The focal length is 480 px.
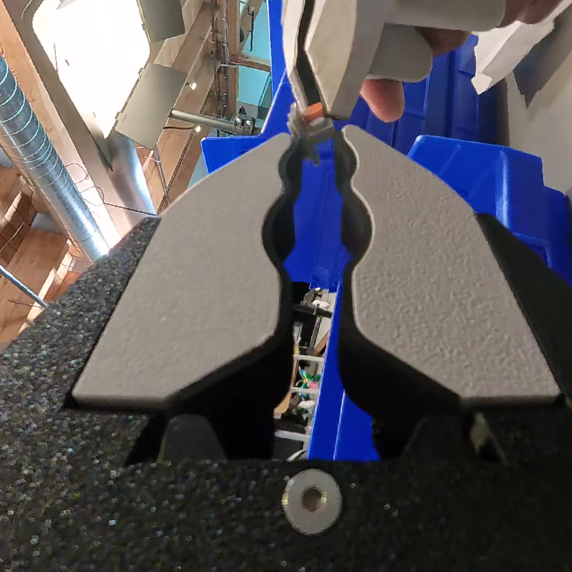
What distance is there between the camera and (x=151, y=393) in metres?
0.070

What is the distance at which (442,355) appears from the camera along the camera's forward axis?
7.2 cm

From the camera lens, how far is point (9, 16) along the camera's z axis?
2.560 meters

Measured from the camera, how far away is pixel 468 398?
0.220ft

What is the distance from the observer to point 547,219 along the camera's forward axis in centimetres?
27.0

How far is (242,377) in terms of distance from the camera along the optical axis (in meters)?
0.074

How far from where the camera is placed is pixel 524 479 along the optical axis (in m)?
0.056

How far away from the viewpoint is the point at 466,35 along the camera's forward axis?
0.182 metres
